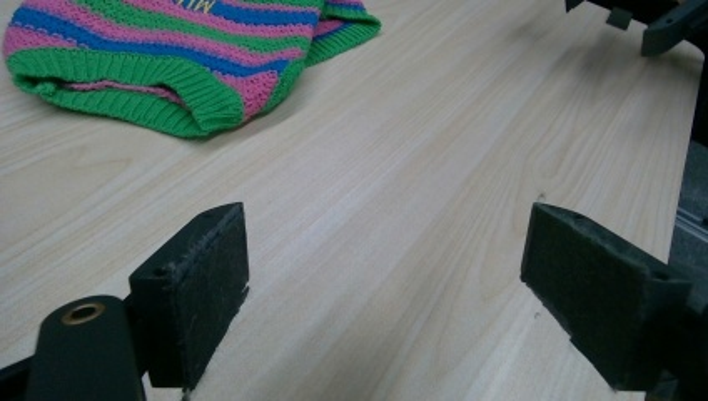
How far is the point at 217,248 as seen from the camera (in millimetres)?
78

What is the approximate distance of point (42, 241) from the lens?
0.144 metres

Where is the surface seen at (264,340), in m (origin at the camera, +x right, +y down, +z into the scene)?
(-0.033, 0.052, 0.135)

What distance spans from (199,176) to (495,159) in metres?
0.163

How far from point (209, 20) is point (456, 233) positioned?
7.83 inches

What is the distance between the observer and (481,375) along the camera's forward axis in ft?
0.452

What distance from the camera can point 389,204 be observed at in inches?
7.15

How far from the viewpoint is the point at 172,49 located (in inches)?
8.15

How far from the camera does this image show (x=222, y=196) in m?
0.170

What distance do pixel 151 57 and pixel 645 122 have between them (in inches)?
13.04

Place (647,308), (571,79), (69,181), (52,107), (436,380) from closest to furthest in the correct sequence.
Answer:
(647,308) < (436,380) < (69,181) < (52,107) < (571,79)

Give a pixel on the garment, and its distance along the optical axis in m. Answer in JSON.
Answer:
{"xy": [167, 57], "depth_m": 0.203}

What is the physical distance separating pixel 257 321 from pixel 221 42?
169 mm

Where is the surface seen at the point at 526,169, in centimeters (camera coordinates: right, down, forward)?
(10.1, -1.8, 21.2)

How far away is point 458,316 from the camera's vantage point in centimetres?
15.1

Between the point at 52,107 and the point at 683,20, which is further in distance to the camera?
the point at 683,20

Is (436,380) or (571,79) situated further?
(571,79)

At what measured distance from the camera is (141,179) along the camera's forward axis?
16.9 cm
